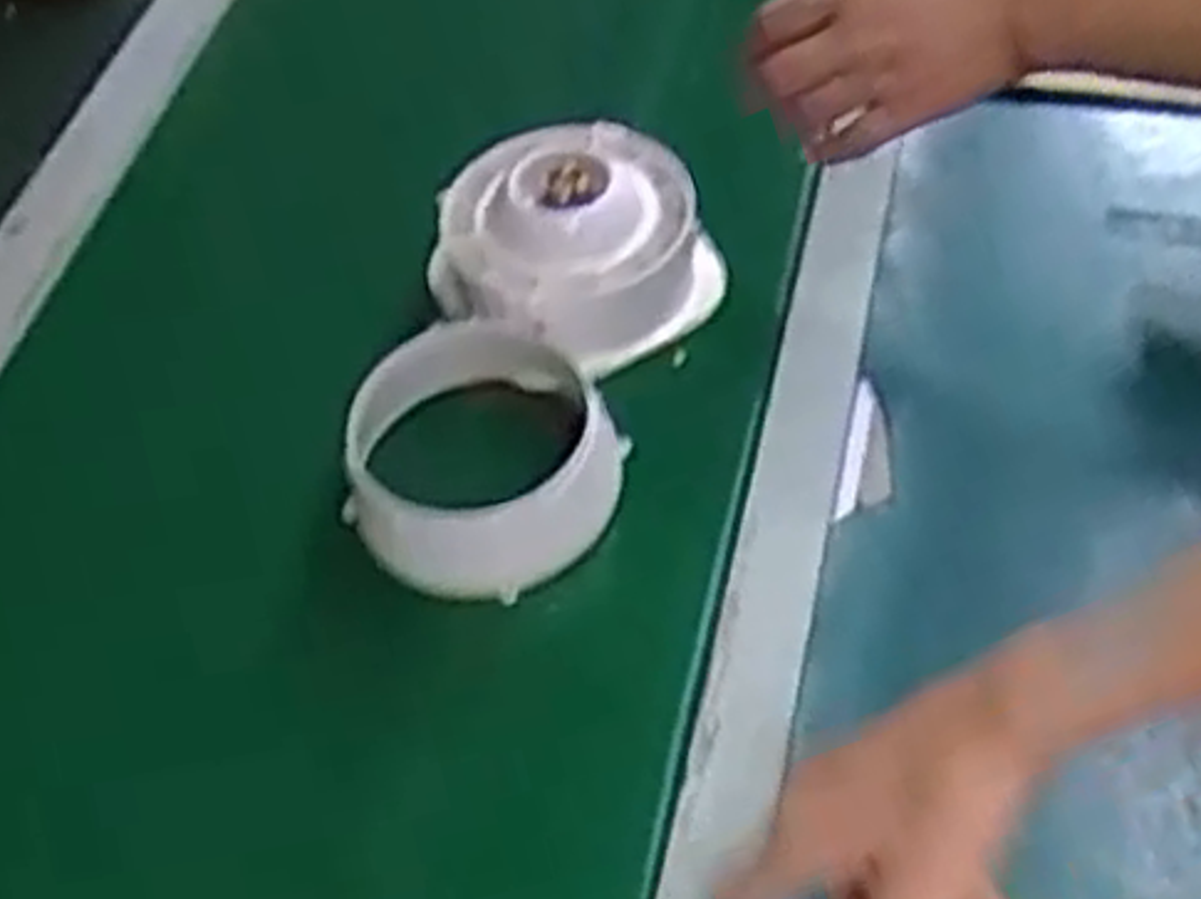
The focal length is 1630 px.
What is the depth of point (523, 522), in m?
0.73
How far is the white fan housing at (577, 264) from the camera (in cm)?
84.4
